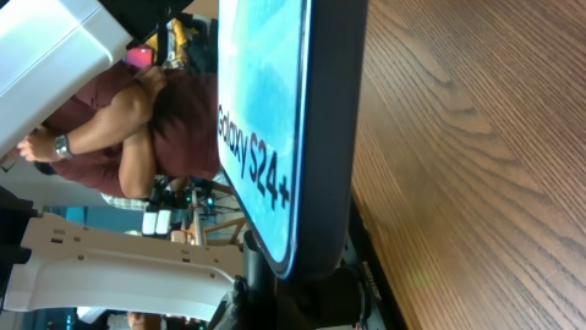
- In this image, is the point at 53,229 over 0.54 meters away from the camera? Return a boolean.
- false
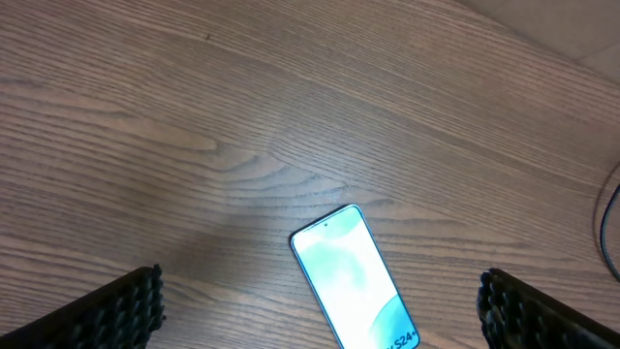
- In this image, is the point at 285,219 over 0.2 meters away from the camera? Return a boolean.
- true
